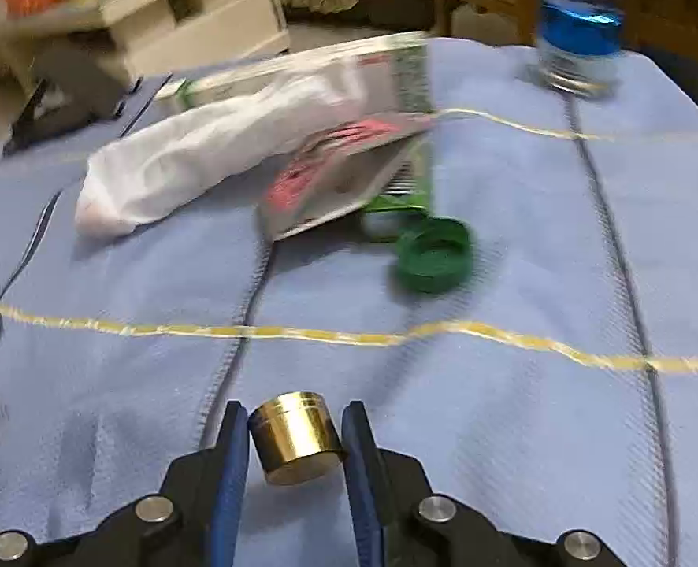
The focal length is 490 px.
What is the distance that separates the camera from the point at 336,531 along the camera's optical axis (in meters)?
0.131

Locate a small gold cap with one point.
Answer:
(297, 438)

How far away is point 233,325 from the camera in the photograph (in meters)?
0.194

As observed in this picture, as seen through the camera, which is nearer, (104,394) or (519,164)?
(104,394)

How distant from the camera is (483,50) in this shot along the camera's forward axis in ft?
1.079

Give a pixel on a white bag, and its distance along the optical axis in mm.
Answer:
(209, 145), 226 mm

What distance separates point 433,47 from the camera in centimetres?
33.1

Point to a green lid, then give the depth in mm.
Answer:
(433, 253), 188 mm

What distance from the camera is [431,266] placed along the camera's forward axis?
18.5 centimetres

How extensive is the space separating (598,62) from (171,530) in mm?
326

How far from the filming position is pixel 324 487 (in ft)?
0.465

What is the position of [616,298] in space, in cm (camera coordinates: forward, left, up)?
(17.7, -11.0, -0.6)

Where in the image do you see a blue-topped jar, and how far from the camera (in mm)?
[577, 41], 257 mm

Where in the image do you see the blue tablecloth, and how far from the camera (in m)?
(524, 457), 0.139 m

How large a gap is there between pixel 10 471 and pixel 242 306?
12.7 centimetres

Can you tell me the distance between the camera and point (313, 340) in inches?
7.21

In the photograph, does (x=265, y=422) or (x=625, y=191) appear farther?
(x=625, y=191)

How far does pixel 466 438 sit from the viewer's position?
14.6cm

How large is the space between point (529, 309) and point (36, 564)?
0.173m

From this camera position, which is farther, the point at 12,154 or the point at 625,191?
the point at 12,154

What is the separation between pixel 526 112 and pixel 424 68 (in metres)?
0.073

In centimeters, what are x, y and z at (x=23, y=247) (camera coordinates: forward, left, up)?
(26.1, 20.9, 2.5)
